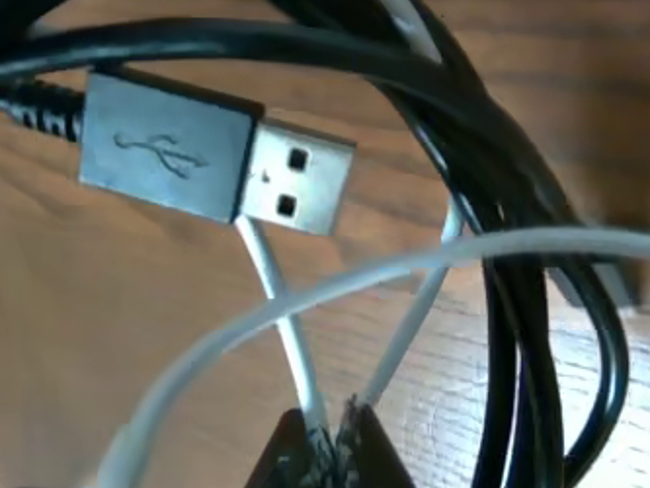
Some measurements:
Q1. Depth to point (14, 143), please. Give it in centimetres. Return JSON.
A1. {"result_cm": 30.4}

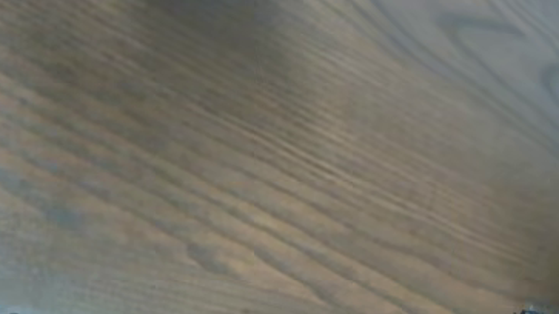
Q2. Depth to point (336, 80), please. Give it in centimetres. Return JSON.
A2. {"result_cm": 35.4}

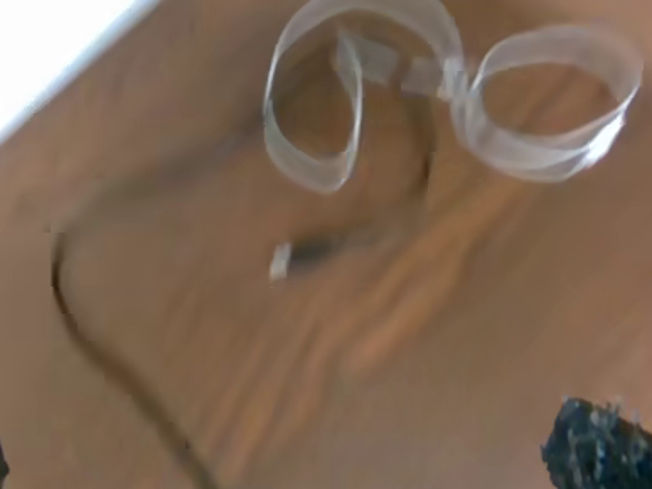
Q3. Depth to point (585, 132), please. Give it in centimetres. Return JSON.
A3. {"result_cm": 38.2}

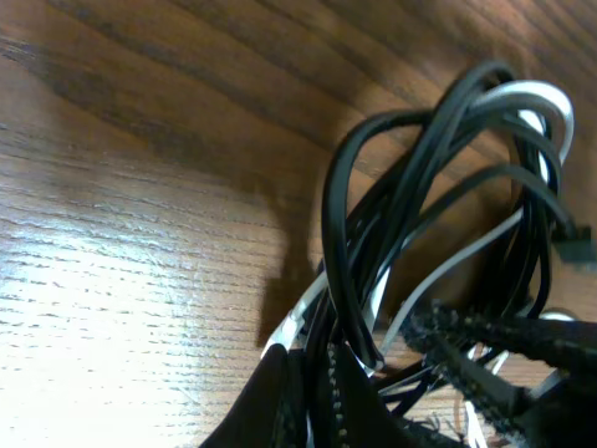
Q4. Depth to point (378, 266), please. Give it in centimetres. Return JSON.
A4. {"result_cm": 12.7}

